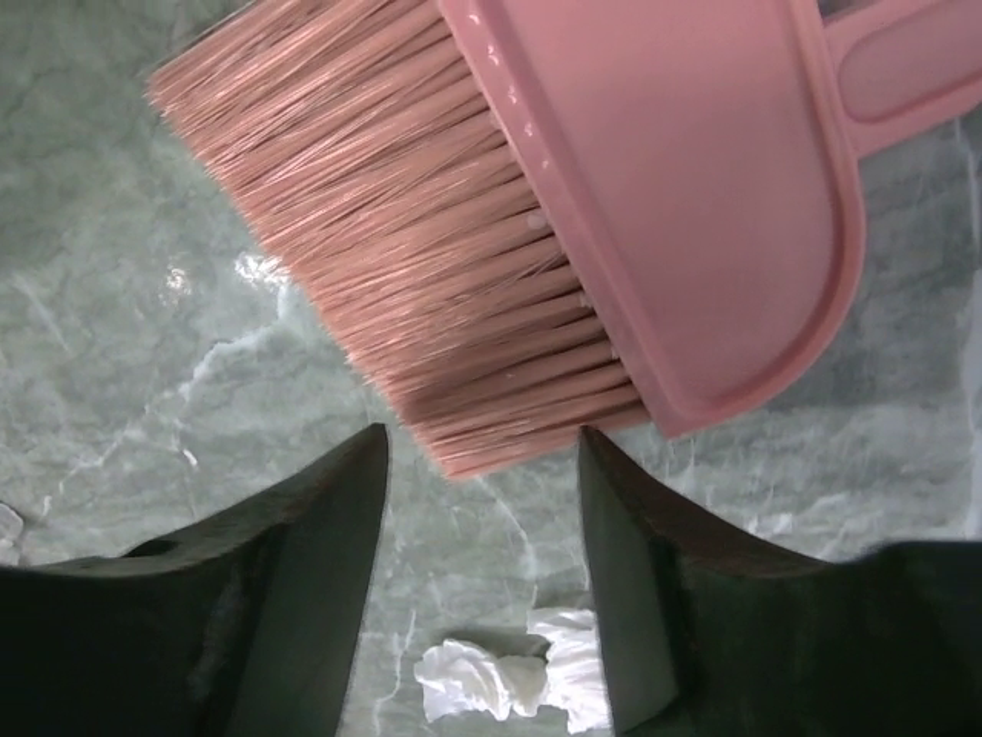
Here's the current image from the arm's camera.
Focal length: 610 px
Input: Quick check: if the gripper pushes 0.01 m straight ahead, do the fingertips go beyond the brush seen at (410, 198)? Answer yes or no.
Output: No
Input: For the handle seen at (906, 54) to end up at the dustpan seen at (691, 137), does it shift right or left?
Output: left
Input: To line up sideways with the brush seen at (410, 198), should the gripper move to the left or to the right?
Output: left
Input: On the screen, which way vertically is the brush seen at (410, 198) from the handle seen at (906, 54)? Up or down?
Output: down
